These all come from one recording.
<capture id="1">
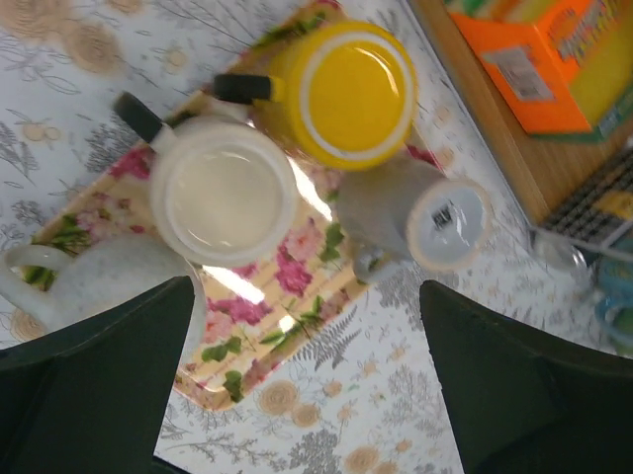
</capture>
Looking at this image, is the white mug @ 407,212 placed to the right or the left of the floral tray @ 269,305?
right
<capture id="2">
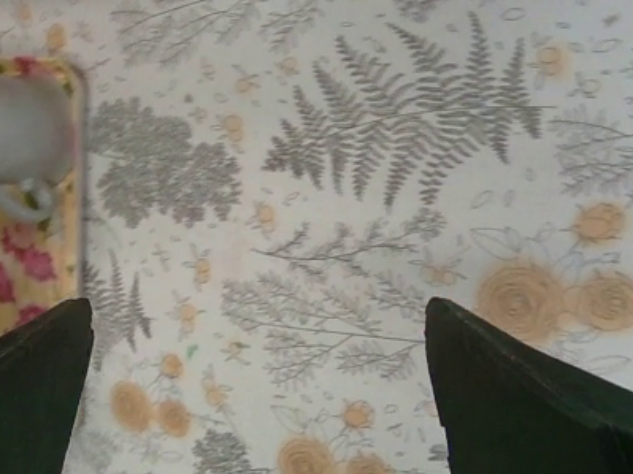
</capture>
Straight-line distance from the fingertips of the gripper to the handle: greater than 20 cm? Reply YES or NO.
YES
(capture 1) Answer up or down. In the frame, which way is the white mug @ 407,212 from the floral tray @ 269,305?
up
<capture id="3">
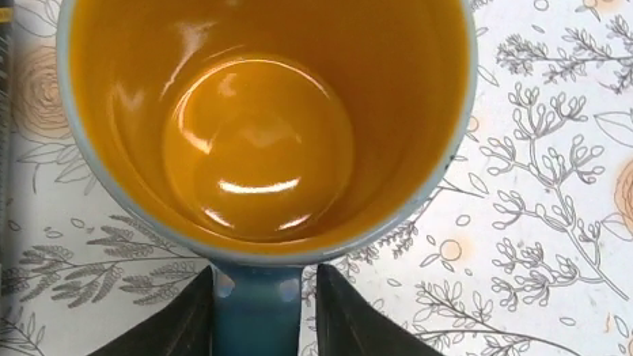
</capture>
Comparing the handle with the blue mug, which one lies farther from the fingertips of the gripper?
the blue mug
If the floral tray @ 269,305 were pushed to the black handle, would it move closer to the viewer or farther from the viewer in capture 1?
closer
